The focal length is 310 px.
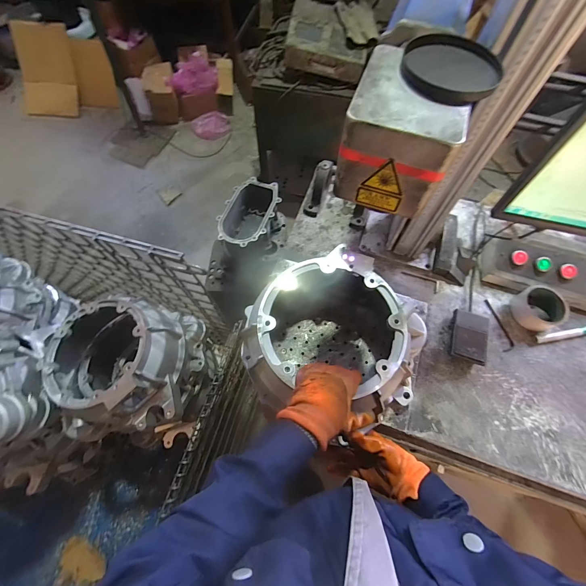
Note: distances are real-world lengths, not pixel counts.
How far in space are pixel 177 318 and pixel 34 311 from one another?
0.51 meters

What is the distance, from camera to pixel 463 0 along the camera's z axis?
0.38 metres

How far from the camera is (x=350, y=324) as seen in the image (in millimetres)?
647

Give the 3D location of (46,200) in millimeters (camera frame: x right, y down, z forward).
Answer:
(-1470, -550, 1832)

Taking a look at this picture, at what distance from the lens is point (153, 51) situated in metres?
2.12

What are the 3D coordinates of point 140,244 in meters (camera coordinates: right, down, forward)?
(-0.264, -0.084, 0.532)

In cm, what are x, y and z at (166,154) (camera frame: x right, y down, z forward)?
(-79.7, -87.3, 194.0)

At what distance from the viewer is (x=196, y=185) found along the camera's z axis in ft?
6.12

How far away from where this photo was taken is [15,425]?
63.4 cm

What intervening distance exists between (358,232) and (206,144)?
5.472 ft

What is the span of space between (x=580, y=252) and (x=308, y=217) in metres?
0.61

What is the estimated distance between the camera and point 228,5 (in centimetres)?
189.8

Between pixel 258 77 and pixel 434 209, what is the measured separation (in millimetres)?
1112

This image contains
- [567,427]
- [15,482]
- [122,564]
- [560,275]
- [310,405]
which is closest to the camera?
[122,564]

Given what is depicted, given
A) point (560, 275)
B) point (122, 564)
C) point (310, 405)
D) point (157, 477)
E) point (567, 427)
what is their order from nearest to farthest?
point (122, 564)
point (310, 405)
point (567, 427)
point (560, 275)
point (157, 477)

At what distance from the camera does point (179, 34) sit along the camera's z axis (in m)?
2.13

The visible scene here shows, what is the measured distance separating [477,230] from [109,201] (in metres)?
1.89

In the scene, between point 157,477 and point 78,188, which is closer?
point 157,477

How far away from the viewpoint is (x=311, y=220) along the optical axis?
2.504ft

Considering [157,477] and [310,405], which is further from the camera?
[157,477]

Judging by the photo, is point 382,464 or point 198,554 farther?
point 382,464

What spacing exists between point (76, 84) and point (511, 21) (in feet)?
8.81

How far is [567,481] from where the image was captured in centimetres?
54.4
